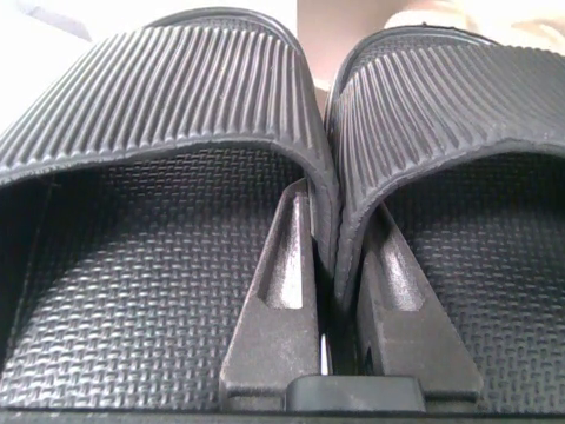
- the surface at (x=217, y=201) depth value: 12 cm.
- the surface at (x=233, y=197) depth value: 12 cm.
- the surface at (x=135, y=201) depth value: 12 cm.
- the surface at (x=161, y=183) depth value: 13 cm.
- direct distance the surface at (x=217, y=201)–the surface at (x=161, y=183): 2 cm.
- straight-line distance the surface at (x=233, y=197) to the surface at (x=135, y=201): 3 cm.
